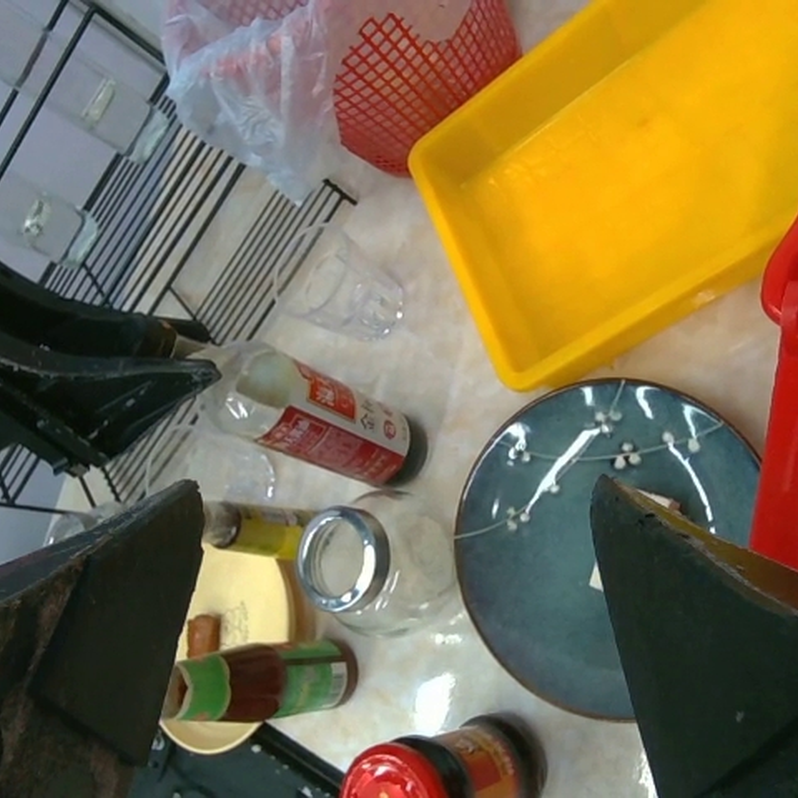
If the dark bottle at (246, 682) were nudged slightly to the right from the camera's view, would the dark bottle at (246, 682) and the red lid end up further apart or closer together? Closer together.
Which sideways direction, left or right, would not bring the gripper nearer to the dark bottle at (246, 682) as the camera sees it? Right.
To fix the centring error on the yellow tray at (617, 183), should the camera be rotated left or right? Right.
